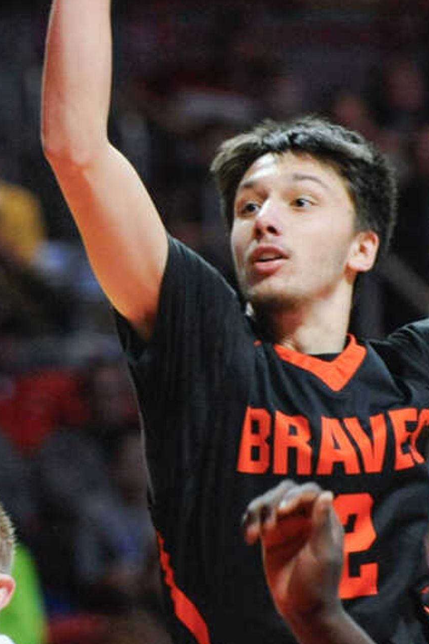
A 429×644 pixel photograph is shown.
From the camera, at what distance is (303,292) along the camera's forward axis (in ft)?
26.7

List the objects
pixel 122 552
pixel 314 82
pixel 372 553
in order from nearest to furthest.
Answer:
pixel 372 553, pixel 122 552, pixel 314 82

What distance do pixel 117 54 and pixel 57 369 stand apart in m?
4.55

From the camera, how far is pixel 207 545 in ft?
25.1

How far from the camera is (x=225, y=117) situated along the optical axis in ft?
75.1

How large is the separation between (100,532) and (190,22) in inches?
349

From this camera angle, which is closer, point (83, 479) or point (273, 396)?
point (273, 396)

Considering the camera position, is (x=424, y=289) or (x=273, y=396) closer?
(x=273, y=396)

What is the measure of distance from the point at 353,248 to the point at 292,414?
0.70 m

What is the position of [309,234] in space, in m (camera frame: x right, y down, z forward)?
(0.19, -0.17, 8.19)

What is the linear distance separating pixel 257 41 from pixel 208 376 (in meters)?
17.0

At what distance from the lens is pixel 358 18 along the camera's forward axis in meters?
27.4

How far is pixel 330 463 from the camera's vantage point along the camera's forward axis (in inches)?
302

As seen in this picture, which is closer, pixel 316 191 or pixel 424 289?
pixel 316 191

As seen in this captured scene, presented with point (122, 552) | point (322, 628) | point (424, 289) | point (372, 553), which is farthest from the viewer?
point (424, 289)

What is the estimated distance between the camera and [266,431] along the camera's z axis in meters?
7.71

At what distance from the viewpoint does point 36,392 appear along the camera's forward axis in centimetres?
2002

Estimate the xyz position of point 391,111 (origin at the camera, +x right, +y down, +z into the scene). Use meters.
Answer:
(1.01, -1.20, 23.48)

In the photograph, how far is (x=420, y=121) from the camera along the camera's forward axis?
23636 mm

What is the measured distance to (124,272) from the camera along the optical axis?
7629 millimetres

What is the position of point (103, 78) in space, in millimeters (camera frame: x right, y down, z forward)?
(-202, -444, 7482)

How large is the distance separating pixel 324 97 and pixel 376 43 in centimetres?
67

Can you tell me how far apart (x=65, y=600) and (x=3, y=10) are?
8653 mm
